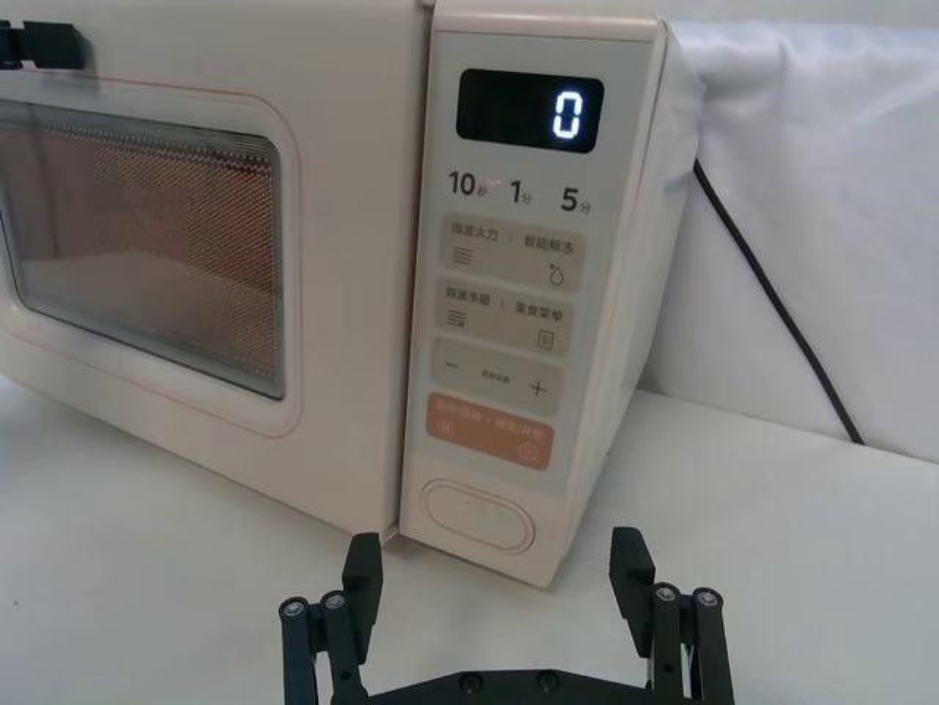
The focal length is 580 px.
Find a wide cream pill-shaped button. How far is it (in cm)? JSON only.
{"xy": [473, 514], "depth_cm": 27.1}
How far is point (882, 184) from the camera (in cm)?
39.7
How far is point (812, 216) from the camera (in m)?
0.425
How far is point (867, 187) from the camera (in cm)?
40.1
